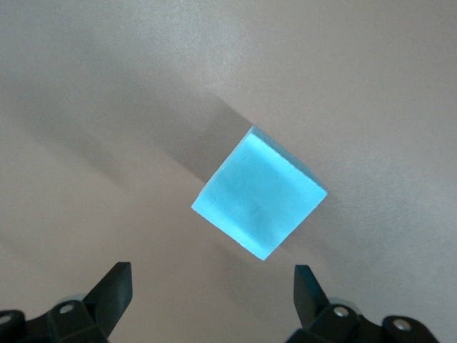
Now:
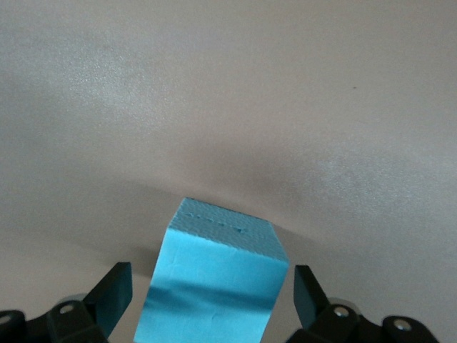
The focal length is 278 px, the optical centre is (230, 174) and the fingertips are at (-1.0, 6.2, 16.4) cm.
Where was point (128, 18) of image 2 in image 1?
out of view
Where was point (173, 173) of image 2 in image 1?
[252, 101]
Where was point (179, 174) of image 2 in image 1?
[258, 104]
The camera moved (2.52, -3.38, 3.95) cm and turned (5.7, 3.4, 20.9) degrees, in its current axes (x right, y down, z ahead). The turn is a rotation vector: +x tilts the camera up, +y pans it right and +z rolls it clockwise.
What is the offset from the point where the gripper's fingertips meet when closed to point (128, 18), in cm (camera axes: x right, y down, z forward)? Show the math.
In image 1: out of view, so can't triangulate
Estimated depth ≈ 16.3 cm
Right of the camera = (x - centre x) * depth / focal length = (128 - 230) * 16.3 / 278 = -6.0 cm
Down from the camera = (y - centre y) * depth / focal length = (18 - 174) * 16.3 / 278 = -9.1 cm
Offset = (right, down, depth) - fingertips = (-6.0, -9.1, 16.3) - (-1.0, 6.2, 16.4) = (-5.0, -15.3, -0.1) cm
Between the fingers? no
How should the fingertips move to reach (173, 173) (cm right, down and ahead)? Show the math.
In image 1: (252, 101)
Lens distortion: small
Without the rotation = (252, 101) rotated by (-5.7, -3.4, -20.9) degrees = (214, 129)
Disparity in y = 129 - 173 = -44 px
Pixels from centre = 129 - 174 = -45 px
Depth = (focal length * move down - pixels from centre * move ahead) / disparity = (278 * (-3.38) - (-45) * 3.95) / (-44) = (-939.64 - (-177.75)) / (-44) = -761.89 / (-44) = 17.3 cm
Right of the camera = (x - centre x) * depth / focal length = (173 - 230) * 17.3 / 278 = -3.5 cm
Down from the camera = (y - centre y) * depth / focal length = (173 - 174) * 17.3 / 278 = -0.1 cm
Offset = (right, down, depth) - fingertips = (-3.5, -0.1, 17.3) - (-1.0, 6.2, 16.4) = (-2.5, -6.3, 0.9) cm
Between the fingers? no
